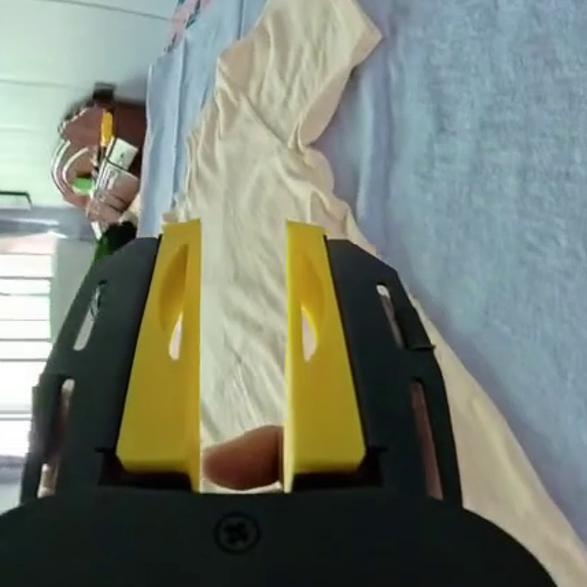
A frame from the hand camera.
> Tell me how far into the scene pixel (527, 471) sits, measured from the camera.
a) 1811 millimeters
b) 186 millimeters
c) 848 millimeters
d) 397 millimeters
b
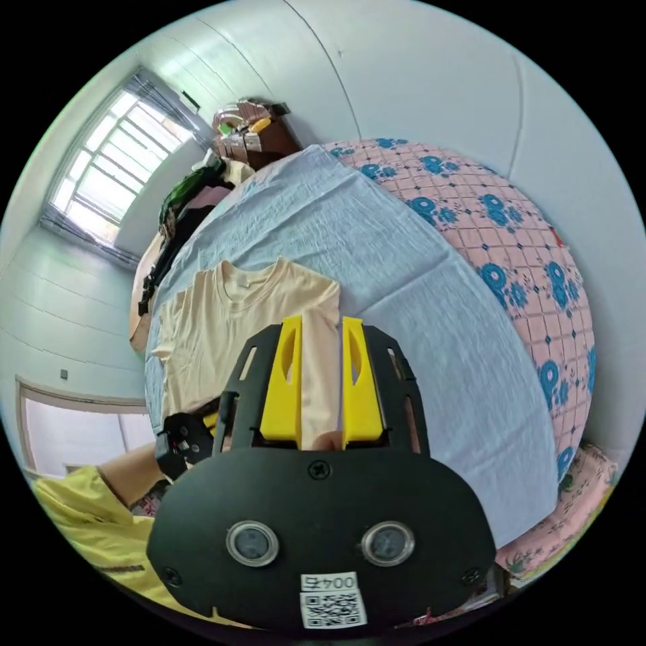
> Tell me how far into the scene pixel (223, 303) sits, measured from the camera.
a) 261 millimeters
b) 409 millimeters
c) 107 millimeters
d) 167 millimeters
b
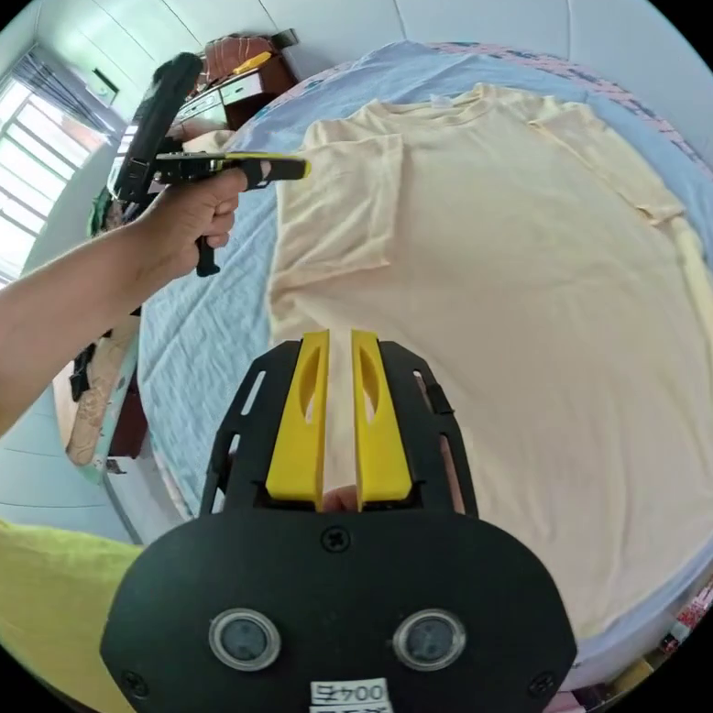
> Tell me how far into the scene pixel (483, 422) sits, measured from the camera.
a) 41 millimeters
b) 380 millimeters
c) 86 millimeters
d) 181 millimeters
d
